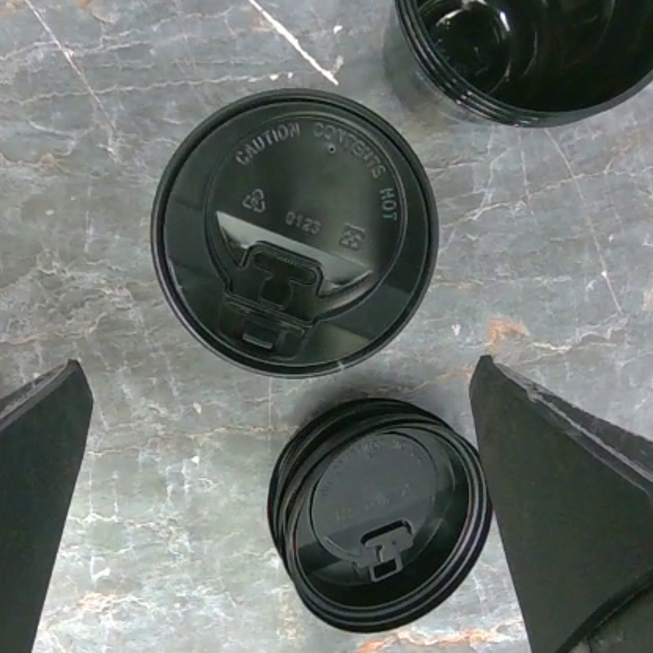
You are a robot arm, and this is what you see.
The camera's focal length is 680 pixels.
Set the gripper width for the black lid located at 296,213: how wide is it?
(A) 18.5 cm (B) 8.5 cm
(B) 8.5 cm
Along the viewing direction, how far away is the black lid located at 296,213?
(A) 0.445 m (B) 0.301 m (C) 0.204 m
(C) 0.204 m
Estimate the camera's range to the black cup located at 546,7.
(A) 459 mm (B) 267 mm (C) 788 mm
(B) 267 mm
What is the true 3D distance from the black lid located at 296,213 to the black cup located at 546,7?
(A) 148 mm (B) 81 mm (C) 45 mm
(A) 148 mm
